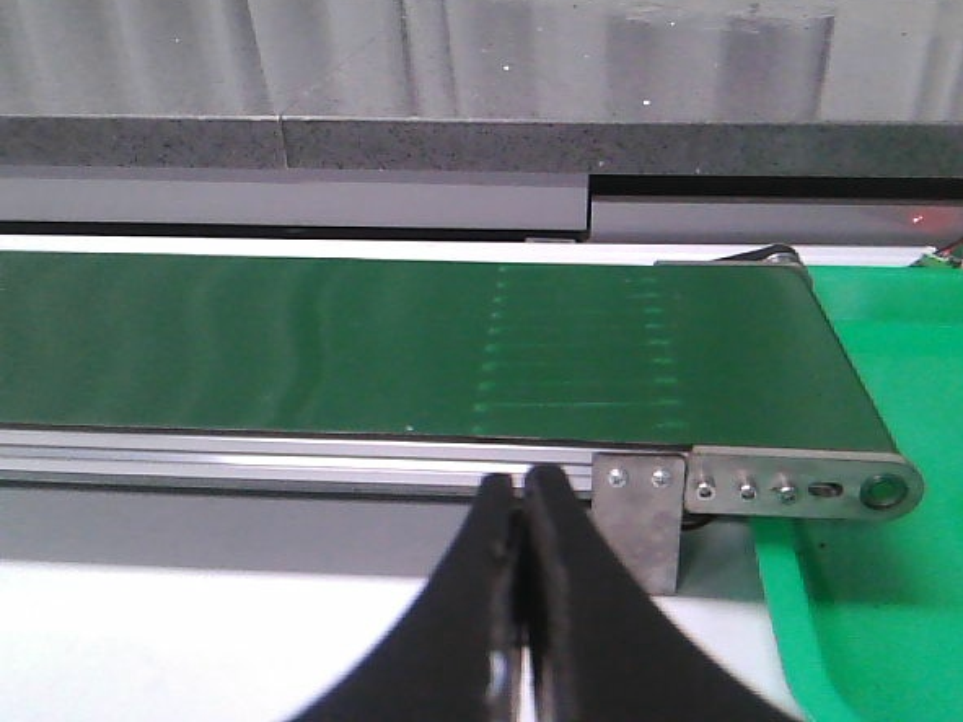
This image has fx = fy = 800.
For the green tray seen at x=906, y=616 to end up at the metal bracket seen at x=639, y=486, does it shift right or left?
left

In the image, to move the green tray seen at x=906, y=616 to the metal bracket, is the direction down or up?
up

